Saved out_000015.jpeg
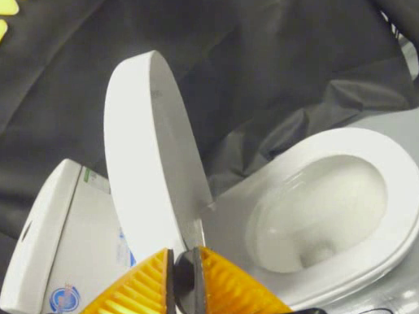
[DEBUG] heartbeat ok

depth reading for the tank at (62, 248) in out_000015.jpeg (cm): 31
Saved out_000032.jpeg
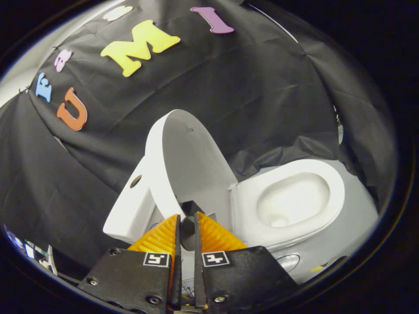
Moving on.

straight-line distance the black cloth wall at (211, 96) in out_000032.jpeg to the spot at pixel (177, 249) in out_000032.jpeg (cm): 84
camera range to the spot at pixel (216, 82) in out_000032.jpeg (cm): 71
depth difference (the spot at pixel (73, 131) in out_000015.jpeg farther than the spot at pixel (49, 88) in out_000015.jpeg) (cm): 13
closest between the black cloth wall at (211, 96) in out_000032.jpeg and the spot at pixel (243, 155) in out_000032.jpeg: black cloth wall at (211, 96) in out_000032.jpeg
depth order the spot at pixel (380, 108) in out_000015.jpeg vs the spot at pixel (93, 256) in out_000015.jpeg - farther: spot at pixel (380, 108) in out_000015.jpeg
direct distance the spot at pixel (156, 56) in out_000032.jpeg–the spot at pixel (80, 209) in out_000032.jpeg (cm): 140
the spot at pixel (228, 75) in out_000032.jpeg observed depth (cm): 69
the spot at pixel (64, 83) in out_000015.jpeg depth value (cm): 73
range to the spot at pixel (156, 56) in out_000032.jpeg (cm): 52
